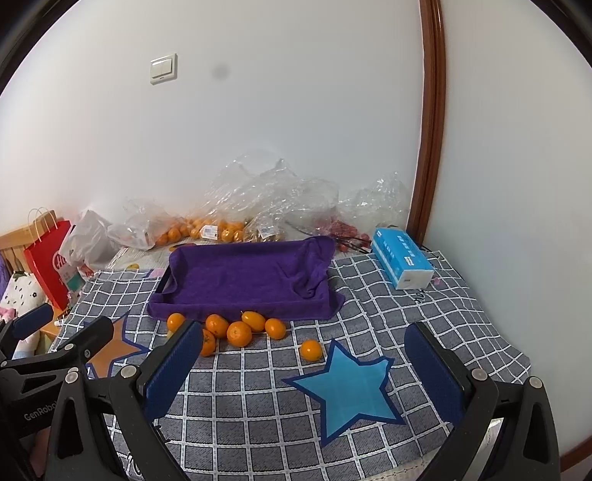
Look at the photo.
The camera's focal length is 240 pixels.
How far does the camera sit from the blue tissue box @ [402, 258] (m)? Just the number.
0.447
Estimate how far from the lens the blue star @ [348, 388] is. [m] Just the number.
0.273
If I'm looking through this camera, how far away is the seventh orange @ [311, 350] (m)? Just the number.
0.317
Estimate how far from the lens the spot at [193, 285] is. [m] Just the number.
0.461
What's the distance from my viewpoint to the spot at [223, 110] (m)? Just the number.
0.564
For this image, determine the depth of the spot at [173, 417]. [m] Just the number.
0.219
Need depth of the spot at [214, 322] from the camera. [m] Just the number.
0.343
